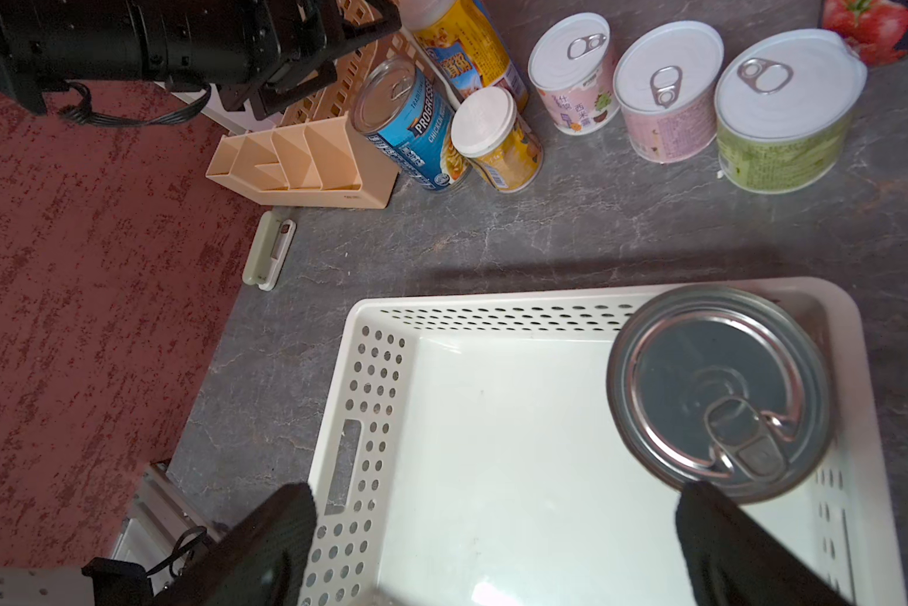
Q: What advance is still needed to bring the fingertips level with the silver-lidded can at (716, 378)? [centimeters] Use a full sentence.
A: The silver-lidded can at (716, 378) lies ahead of the gripper tips, along the gripper axis, by 7.5 centimeters.
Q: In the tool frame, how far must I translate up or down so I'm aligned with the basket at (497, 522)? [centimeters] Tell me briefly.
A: The gripper should go 20.6 centimeters down.
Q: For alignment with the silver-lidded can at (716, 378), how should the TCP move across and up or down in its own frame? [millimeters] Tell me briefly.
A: Go 98 millimeters right and 24 millimeters down.
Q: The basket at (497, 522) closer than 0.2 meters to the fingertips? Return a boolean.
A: False
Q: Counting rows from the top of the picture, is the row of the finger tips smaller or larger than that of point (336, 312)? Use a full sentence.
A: The row number is larger for the finger tips.
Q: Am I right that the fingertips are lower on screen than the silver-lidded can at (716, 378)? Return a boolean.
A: True.
